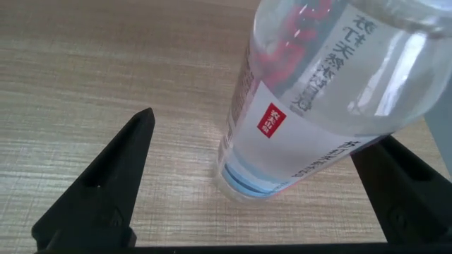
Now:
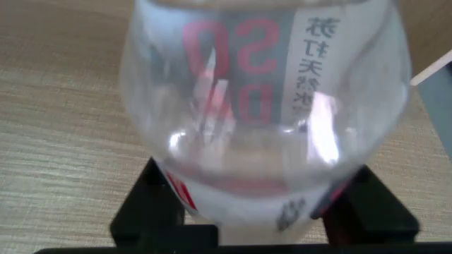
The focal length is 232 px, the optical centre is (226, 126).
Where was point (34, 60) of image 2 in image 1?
[41, 31]
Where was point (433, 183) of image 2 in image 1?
[403, 129]
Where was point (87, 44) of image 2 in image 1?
[87, 16]
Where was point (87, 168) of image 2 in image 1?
[99, 121]
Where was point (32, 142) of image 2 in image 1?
[48, 101]
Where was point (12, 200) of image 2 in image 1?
[38, 147]
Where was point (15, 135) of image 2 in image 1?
[33, 95]
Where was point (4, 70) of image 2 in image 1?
[15, 40]
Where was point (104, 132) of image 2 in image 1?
[111, 91]
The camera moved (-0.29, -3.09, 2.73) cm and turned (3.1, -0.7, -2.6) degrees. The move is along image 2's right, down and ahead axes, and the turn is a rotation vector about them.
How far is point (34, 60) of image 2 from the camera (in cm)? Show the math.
Match in image 1: (41, 31)
Lens distortion: small
Corrected for the turn = (41, 31) rotated by (-3.1, 0.7, 2.6) degrees = (53, 38)
Shift in y = 38 - 60 = -22 px
Pixels from centre = 38 - 126 = -88 px
Depth = (focal length * move down - pixels from centre * move ahead) / shift = (232 * (-3.09) - (-88) * 2.73) / (-22) = (-716.88 - (-240.24)) / (-22) = -476.64 / (-22) = 21.7 cm
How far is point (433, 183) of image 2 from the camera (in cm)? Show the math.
Match in image 1: (403, 129)
Lens distortion: small
Corrected for the turn = (403, 129) rotated by (-3.1, 0.7, 2.6) degrees = (407, 150)
Shift in y = 150 - 183 = -33 px
Pixels from centre = 150 - 126 = 24 px
Depth = (focal length * move down - pixels from centre * move ahead) / shift = (232 * (-3.09) - 24 * 2.73) / (-33) = (-716.88 - 65.52) / (-33) = -782.4 / (-33) = 23.7 cm
